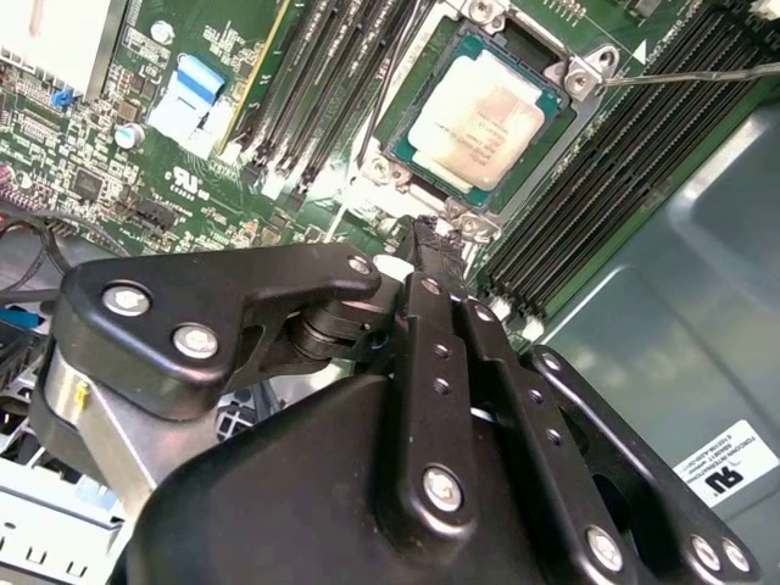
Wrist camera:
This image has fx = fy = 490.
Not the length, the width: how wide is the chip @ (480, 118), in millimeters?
Somewhere near 44 millimeters.

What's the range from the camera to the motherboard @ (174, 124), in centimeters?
It's roughly 19.4 centimeters from the lens.

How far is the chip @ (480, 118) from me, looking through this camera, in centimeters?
Roughly 18.8 centimeters from the viewpoint.

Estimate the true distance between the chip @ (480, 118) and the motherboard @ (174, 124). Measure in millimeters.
Straight line: 122 millimeters.

